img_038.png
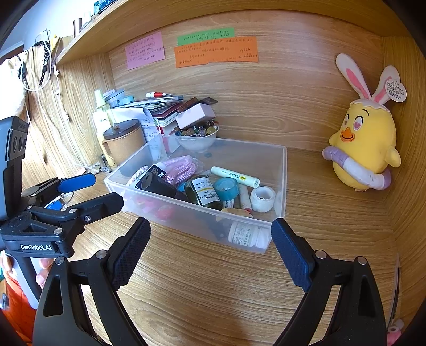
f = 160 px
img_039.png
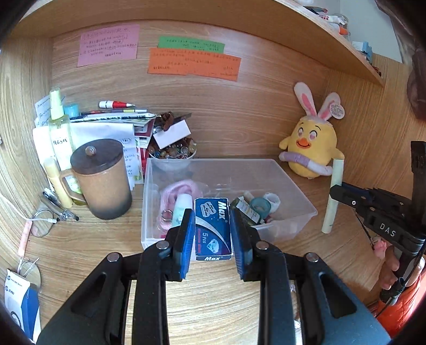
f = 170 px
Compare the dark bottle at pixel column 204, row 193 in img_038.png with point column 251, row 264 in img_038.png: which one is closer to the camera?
point column 251, row 264 in img_038.png
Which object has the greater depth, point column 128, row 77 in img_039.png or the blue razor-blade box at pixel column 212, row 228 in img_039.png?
point column 128, row 77 in img_039.png
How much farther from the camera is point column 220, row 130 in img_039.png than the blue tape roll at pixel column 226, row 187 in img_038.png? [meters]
0.178
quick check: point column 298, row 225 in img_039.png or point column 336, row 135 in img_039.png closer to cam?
point column 298, row 225 in img_039.png
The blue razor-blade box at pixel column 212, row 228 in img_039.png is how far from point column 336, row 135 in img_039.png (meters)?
0.498
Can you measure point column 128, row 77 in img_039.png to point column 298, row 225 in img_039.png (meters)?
0.440
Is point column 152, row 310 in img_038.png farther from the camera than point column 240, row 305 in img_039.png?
No
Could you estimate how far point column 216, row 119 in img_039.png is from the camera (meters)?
0.407
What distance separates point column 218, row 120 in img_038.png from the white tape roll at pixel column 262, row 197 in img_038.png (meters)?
0.252
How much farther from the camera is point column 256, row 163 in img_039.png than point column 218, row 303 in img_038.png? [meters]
0.189
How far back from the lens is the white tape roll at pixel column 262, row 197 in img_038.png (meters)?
0.247
